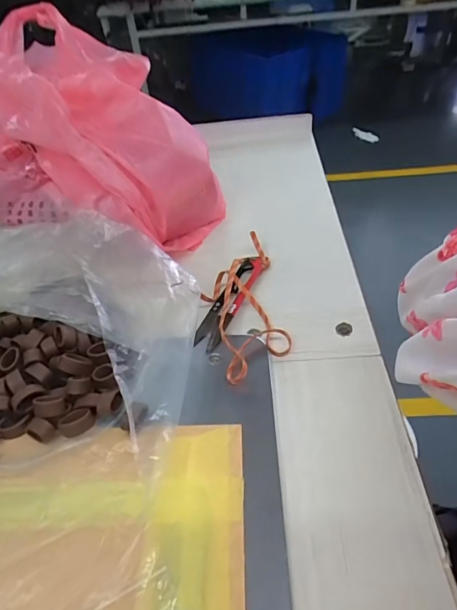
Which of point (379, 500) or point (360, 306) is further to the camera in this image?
point (360, 306)

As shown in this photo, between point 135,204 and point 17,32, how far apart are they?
0.802 ft

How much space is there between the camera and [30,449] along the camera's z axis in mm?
268

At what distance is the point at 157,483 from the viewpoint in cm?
24.6

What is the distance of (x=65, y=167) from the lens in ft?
1.214

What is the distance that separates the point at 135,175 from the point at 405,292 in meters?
0.239

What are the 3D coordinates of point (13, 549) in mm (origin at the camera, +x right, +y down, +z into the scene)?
(-114, 130, 227)

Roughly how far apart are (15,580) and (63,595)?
0.090 ft

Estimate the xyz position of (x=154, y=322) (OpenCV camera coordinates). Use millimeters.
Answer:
(-56, 13, 321)

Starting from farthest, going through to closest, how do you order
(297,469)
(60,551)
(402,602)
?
(297,469) > (60,551) > (402,602)

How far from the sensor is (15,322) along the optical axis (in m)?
0.325

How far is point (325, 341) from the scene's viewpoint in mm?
319

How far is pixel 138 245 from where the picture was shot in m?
0.350

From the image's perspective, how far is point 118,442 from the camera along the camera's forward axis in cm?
26.7

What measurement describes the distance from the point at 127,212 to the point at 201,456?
21.3 centimetres

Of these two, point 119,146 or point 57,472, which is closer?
point 57,472

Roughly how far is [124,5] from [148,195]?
2.153 metres

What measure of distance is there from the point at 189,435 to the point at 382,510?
11.8cm

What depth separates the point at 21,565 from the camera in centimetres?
22.1

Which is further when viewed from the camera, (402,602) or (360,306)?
(360,306)

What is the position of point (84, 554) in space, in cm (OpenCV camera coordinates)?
(-7.5, 13.0, 22.3)

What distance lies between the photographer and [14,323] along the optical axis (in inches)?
12.79

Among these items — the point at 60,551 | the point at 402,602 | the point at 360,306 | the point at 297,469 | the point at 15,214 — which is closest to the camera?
the point at 402,602
